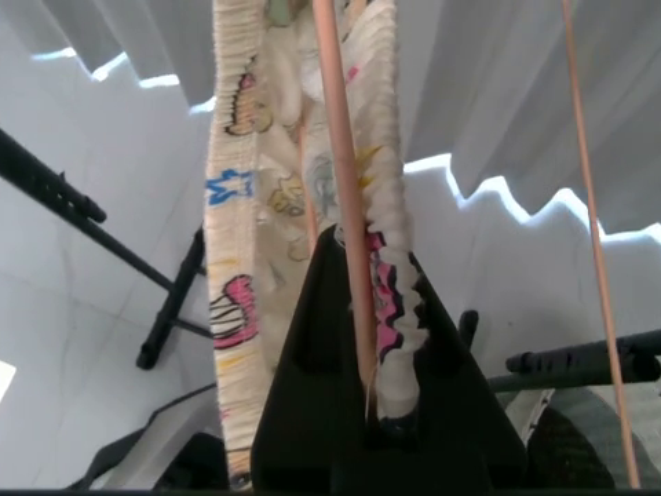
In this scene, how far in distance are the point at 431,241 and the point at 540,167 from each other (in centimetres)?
30.7

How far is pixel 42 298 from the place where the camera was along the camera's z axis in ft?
3.66

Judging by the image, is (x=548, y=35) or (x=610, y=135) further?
(x=610, y=135)

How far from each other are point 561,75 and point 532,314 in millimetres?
560

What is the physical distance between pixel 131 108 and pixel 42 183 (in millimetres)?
787

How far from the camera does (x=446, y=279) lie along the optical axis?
1135mm

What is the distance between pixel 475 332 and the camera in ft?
3.57

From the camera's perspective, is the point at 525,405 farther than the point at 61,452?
No

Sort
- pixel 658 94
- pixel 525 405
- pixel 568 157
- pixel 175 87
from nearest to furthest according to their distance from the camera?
pixel 525 405
pixel 658 94
pixel 568 157
pixel 175 87

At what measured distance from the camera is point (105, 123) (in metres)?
1.27

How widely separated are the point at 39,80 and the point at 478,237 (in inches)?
52.83

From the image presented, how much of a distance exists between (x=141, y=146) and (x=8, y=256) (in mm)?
449

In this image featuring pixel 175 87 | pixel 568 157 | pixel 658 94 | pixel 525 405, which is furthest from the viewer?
pixel 175 87

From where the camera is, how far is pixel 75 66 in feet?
4.34

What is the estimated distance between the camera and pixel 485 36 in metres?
0.82

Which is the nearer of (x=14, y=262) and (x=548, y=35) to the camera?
(x=548, y=35)

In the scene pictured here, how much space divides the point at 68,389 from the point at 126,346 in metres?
0.16

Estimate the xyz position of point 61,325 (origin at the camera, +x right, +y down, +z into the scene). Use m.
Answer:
(-0.671, 0.194, 1.096)

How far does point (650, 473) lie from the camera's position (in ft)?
2.45

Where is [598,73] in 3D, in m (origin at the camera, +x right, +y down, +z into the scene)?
(0.471, -0.307, 0.795)

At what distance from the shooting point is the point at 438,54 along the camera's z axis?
34.52 inches

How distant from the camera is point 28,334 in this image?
42.86 inches

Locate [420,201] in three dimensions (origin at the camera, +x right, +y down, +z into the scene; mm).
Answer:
(236, -122, 1192)
